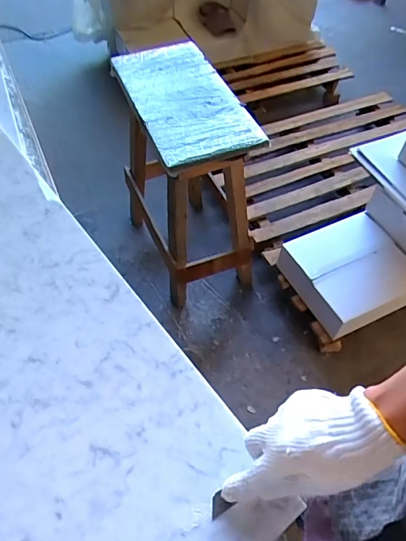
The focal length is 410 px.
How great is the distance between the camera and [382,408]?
34.2 cm

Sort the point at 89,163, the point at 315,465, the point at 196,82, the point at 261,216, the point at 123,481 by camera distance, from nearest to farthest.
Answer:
the point at 315,465
the point at 123,481
the point at 196,82
the point at 261,216
the point at 89,163

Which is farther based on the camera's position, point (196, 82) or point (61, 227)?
point (196, 82)

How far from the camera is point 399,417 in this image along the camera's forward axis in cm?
33.6

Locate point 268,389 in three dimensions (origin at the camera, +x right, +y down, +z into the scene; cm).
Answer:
(19.8, 35.8, 125.2)

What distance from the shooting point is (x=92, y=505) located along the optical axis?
0.39 metres

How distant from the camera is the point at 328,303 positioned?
1185 millimetres

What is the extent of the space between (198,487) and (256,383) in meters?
0.89

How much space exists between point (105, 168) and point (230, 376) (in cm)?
114.6

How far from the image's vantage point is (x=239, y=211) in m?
1.24

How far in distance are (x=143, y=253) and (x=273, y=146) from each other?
66.1 cm

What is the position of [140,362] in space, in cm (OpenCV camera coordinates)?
(-7.1, 10.4, 47.0)

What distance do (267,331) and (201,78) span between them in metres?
0.79

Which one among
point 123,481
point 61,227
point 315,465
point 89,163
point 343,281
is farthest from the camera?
point 89,163

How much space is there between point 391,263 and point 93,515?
108.9 cm

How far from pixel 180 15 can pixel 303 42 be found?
0.71m

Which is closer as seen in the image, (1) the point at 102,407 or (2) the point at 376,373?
(1) the point at 102,407

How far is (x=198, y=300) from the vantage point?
1.43 m

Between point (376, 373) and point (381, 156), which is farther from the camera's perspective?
point (376, 373)

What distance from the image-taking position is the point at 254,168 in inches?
61.85

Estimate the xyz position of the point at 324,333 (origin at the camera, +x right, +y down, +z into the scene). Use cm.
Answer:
(35.6, 18.4, 122.0)

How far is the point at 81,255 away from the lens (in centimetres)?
54.9

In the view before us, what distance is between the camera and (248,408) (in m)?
1.22
